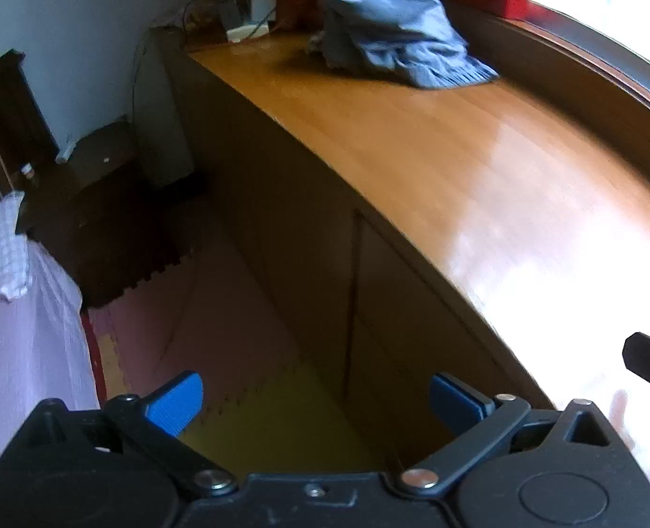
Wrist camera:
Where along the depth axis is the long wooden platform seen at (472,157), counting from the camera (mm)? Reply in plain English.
Somewhere near 314 millimeters.

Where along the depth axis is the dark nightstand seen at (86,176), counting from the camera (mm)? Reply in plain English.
Somewhere near 838 millimeters.

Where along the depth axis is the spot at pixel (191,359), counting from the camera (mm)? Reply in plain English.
Somewhere near 980 millimeters.

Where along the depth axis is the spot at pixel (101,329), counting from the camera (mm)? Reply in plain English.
Somewhere near 1039 millimeters.

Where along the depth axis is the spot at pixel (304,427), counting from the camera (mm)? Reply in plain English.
Somewhere near 858 millimeters.

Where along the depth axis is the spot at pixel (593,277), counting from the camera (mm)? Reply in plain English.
Somewhere near 226 millimeters.

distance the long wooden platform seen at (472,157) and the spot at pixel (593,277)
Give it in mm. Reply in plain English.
Estimated: 159 millimeters.

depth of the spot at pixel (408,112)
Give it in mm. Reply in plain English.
That's 365 millimeters.

